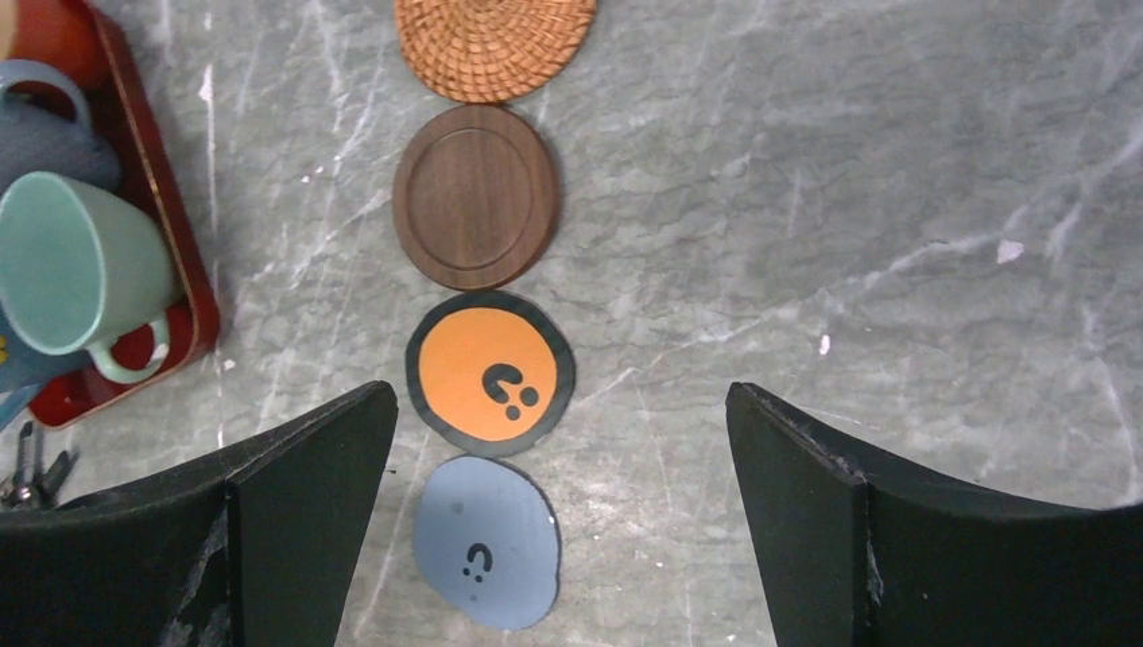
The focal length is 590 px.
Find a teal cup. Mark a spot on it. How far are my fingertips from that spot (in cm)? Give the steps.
Where the fingertips would meet: at (559, 394), depth ~ 14.9 cm
Teal cup: at (73, 263), depth ~ 31.5 cm
Forward = object depth - fingertip depth = 31.5 - 14.9 = 16.6 cm
Right of the fingertips ~ -27.2 cm
Down from the fingertips ~ -5.0 cm
Straight-line distance = sqrt(forward**2 + right**2 + down**2) = sqrt(16.6**2 + (-27.2)**2 + (-5.0)**2) = 32.3 cm
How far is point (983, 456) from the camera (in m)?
0.23
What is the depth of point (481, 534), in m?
0.30
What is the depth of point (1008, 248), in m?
0.22
